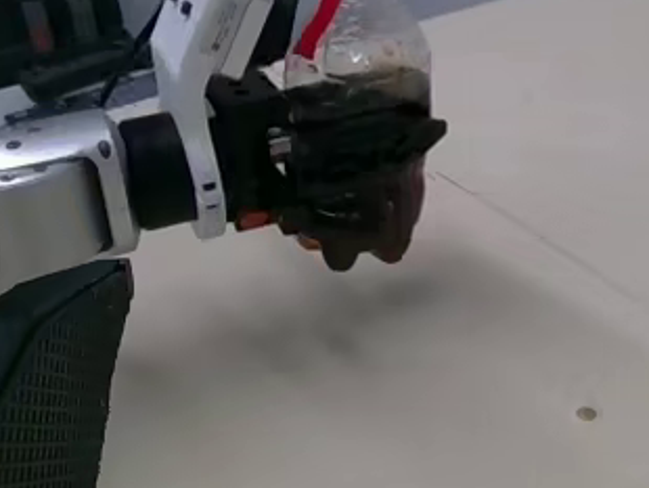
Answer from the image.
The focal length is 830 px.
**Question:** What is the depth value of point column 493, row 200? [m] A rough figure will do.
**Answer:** Around 0.48m

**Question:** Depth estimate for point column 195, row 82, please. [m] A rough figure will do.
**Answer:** Around 0.31m

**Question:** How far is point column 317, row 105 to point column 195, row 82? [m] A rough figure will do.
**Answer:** Around 0.05m

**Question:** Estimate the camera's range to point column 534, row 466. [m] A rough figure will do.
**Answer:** Around 0.31m

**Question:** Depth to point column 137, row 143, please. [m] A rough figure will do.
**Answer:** Around 0.33m

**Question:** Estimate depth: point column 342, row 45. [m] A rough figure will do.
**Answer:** Around 0.34m

